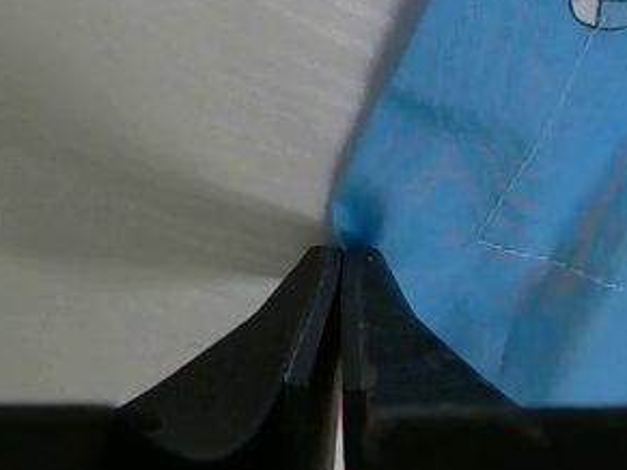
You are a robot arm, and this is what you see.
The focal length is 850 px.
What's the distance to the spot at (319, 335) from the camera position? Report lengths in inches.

about 4.3 inches

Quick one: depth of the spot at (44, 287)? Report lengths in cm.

about 14.7 centimetres

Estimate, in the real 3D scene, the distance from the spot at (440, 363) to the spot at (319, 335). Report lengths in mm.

about 23 millimetres

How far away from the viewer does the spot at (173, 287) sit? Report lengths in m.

about 0.150 metres

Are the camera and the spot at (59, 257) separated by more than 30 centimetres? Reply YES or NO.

NO

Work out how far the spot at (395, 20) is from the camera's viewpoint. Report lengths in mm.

about 129 millimetres

